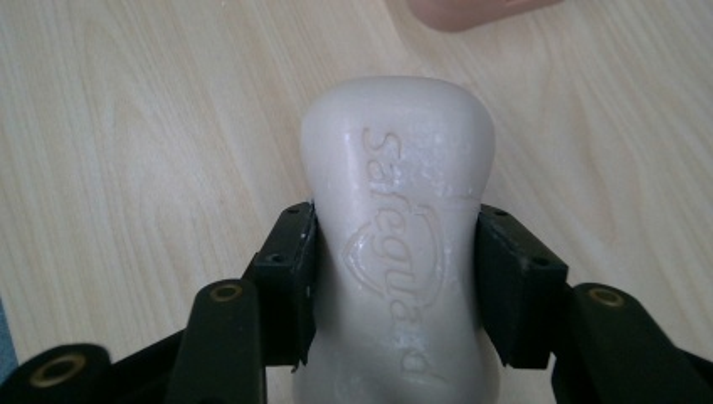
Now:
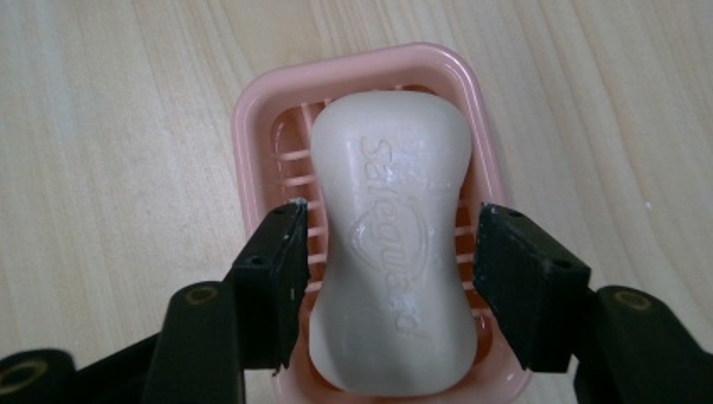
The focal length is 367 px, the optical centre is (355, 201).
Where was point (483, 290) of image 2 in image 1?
on the gripper
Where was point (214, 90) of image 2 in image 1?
out of view
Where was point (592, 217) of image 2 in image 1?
out of view
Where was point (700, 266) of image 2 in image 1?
out of view
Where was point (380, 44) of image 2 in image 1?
out of view
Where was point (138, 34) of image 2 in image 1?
out of view
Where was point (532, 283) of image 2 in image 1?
on the gripper
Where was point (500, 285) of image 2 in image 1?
on the gripper
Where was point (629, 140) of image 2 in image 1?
out of view
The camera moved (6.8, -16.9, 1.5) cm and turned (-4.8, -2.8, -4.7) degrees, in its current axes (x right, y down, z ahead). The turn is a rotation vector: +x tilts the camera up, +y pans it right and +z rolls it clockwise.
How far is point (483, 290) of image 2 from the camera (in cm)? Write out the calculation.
In image 1: it moves with the camera, so can't triangulate
Depth: about 9.2 cm
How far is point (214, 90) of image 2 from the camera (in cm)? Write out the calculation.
In image 1: out of view, so can't triangulate
Depth: about 15.7 cm
